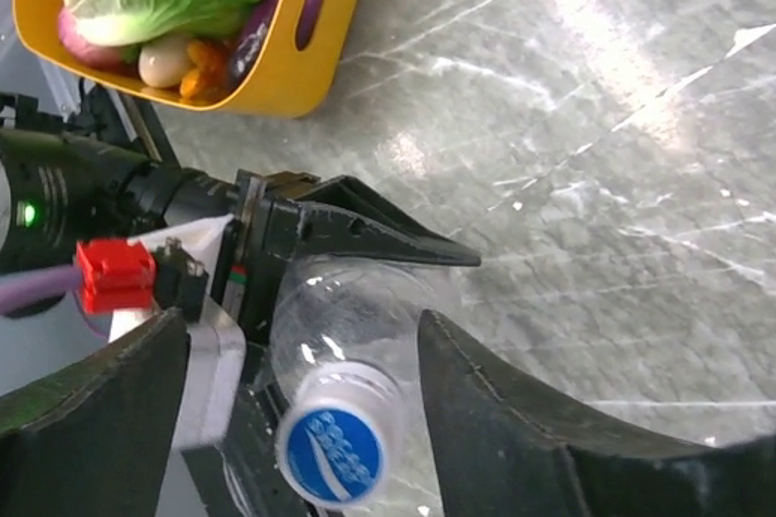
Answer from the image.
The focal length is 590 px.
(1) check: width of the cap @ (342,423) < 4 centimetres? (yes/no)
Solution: Yes.
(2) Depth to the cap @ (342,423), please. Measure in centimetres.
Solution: It's 14.3 centimetres away.
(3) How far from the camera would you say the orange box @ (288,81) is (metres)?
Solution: It's about 0.428 metres away.
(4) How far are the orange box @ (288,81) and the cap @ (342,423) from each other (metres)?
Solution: Approximately 0.330 metres.
